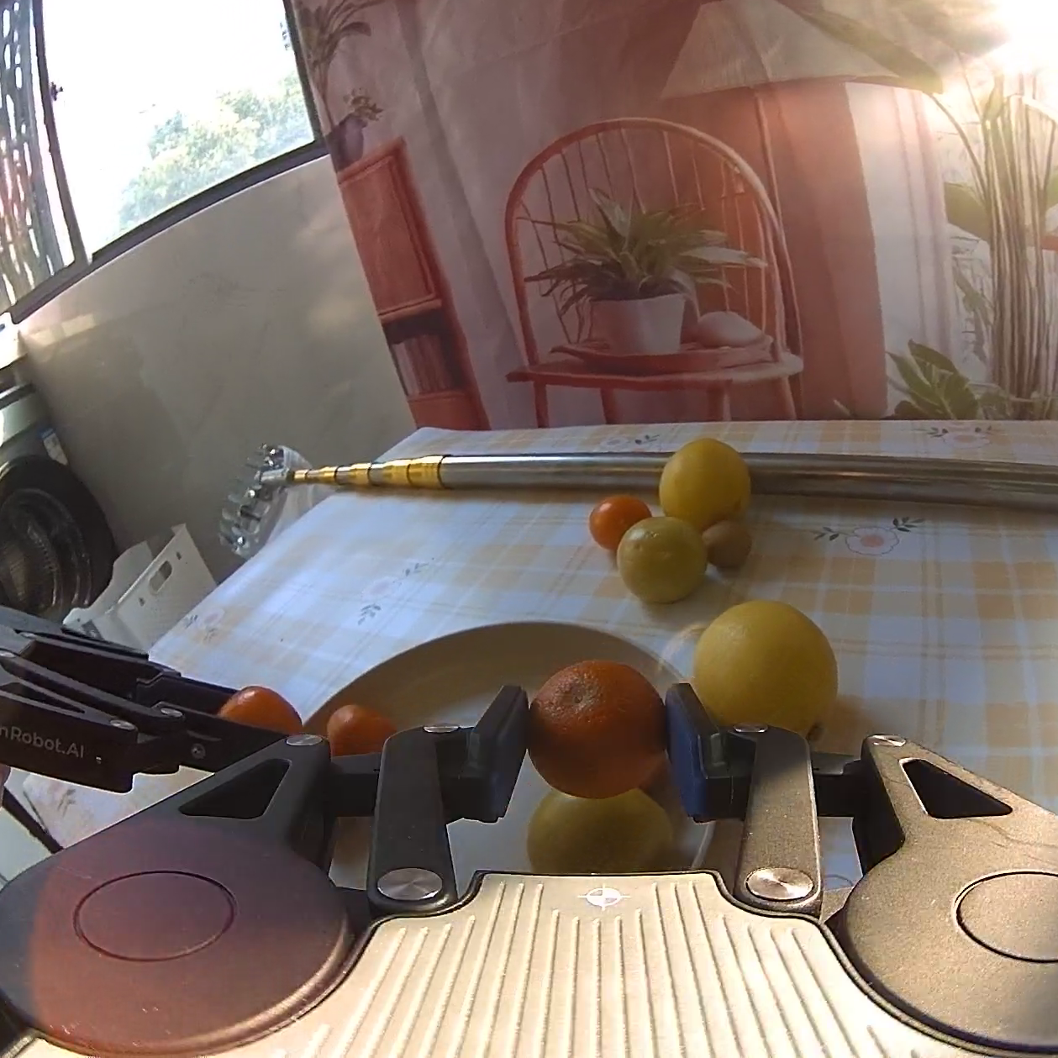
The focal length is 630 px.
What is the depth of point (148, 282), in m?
1.054
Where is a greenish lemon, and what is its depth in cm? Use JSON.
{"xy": [599, 826], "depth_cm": 17.9}
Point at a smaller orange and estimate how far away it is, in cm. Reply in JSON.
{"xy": [599, 725], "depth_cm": 12.9}
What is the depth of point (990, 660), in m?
0.241
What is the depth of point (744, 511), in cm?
39.7
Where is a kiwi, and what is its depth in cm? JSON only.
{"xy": [729, 542], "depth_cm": 34.3}
